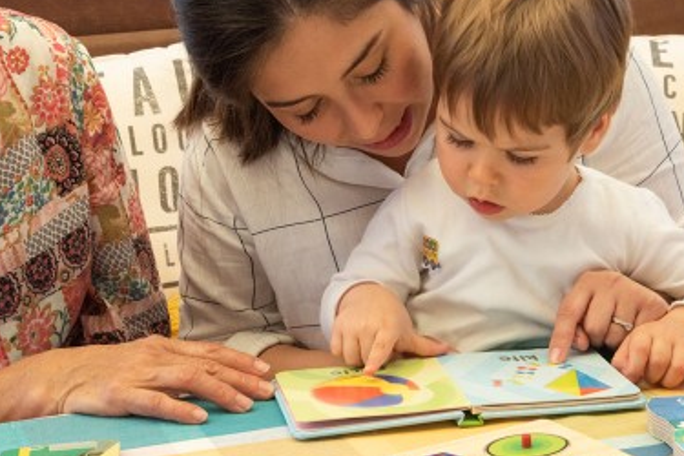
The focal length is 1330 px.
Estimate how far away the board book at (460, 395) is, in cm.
121.8
